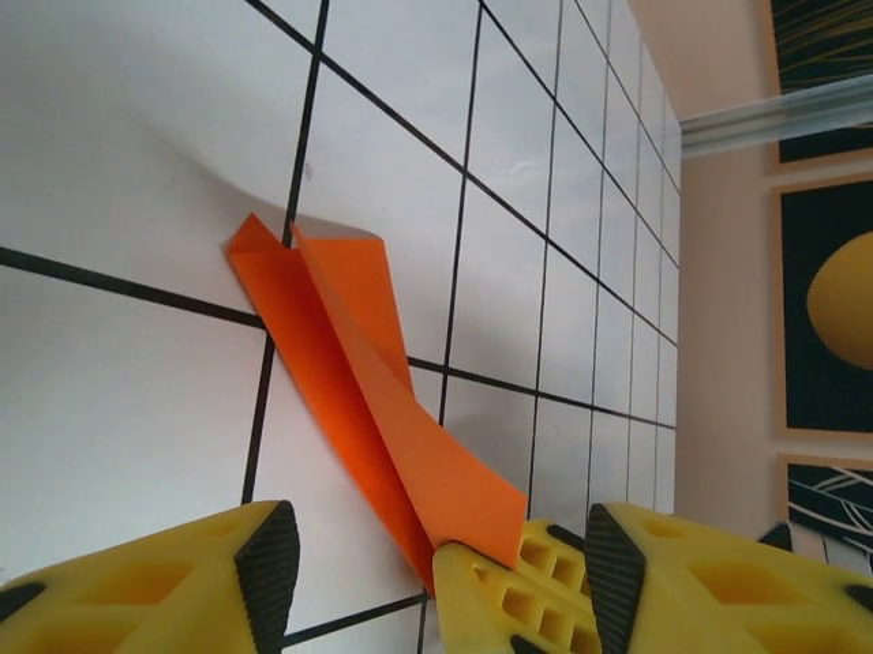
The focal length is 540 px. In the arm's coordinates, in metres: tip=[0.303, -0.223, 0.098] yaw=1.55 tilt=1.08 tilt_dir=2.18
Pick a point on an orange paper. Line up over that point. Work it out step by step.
Orange paper: at (474, 507)
Spot straight below the gripper: (163, 474)
Offset right in the picture ≈ 0.074 m
Offset up in the picture ≈ -0.016 m
Picture right, in the arm's axes = (cos(yaw), sin(yaw)) = (cos(1.55), sin(1.55)) = (0.021, 1.000)
Picture up, in the arm's axes = (-sin(yaw), cos(yaw)) = (-1.000, 0.021)
Move = offset right × picture right + offset up × picture up = 0.074 × (0.021, 1.000) + (-0.016) × (-1.000, 0.021) = (0.018, 0.074) m
Goal = tip + move = (0.303, -0.223) + (0.018, 0.074) = (0.321, -0.149) m
Length of the move = √(0.018² + 0.074²) = 0.076 m
Lined up before the move (within 0.02 m)? 0.076 ≥ 0.02, so no
